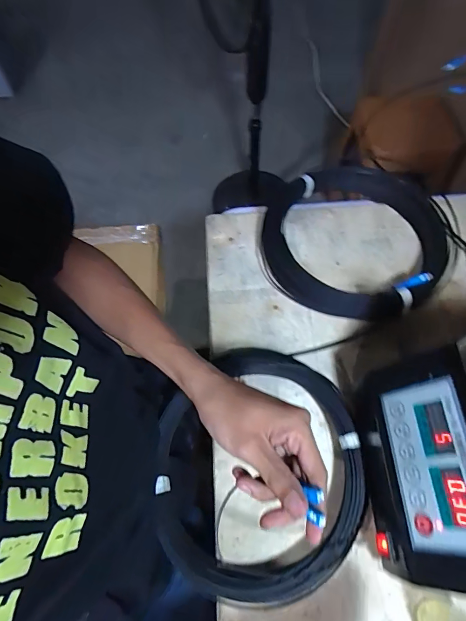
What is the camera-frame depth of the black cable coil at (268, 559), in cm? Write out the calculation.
Opposite edges: (260, 348), (260, 606)
Actual size across the line of sight ≈ 33.9 cm
Apparent size = 606 − 348 = 258 px
Focal length ≈ 370 px
Depth = focal length × actual size / apparent size = 370 × 33.9 / 258 = 48.6 cm
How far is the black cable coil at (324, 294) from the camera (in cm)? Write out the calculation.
Opposite edges: (261, 243), (448, 243)
Actual size across the line of sight ≈ 32.1 cm
Apparent size = 448 − 261 = 187 px
Depth = focal length × actual size / apparent size = 370 × 32.1 / 187 = 63.5 cm
